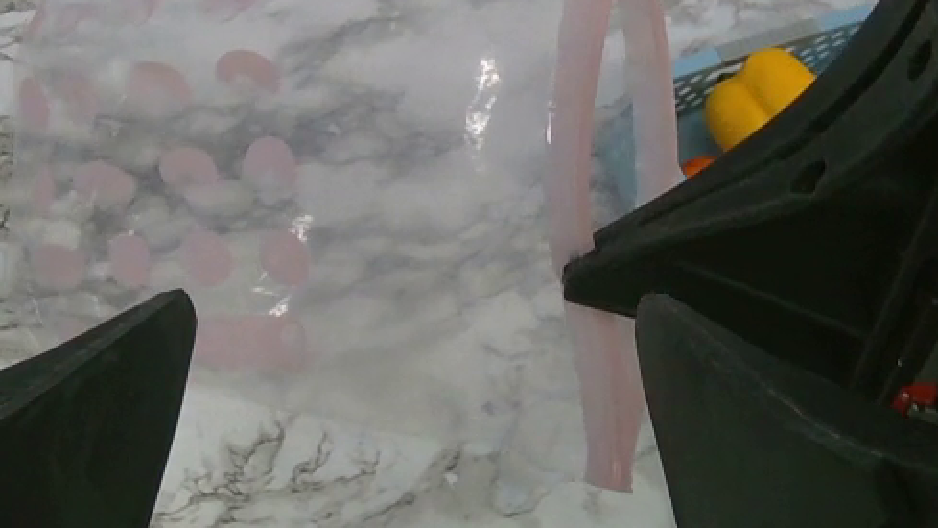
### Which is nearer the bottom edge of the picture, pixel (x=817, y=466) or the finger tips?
pixel (x=817, y=466)

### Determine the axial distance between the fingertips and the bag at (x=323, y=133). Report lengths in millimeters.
264 mm

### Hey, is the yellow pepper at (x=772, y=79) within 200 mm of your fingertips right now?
nope

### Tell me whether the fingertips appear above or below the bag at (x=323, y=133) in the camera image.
below

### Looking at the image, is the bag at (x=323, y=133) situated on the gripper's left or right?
left

